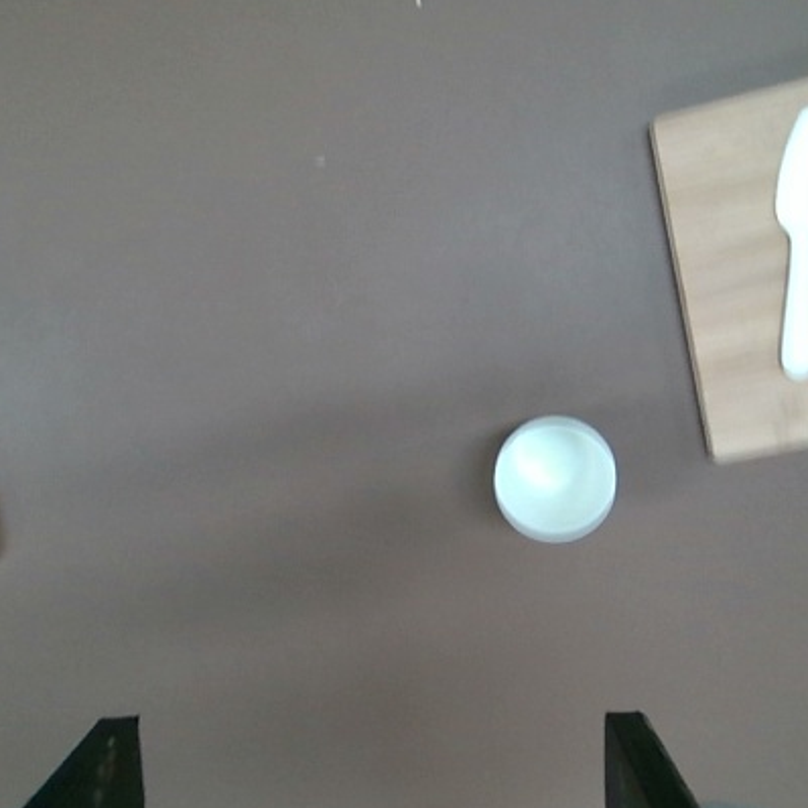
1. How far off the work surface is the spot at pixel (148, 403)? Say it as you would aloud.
Zero centimetres
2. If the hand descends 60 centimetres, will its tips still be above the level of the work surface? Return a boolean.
False
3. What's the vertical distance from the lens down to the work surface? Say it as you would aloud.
Fifty-eight centimetres
